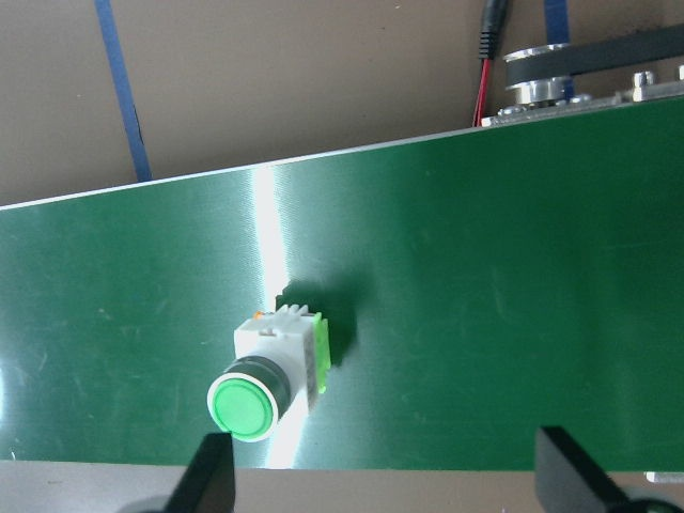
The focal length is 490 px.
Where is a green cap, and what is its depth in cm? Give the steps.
Position in the image: (243, 410)
Endpoints: (214, 390), (270, 427)
Size in pixels = √((270 - 214)² + (427 - 390)²) = 67 px
Physical size ≈ 2.5 cm
Depth = focal length × physical size / size in pixels = 490 × 2.5 / 67 = 18.3 cm
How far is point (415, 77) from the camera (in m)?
0.252
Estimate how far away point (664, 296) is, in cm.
18.8
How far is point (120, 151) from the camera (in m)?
0.303
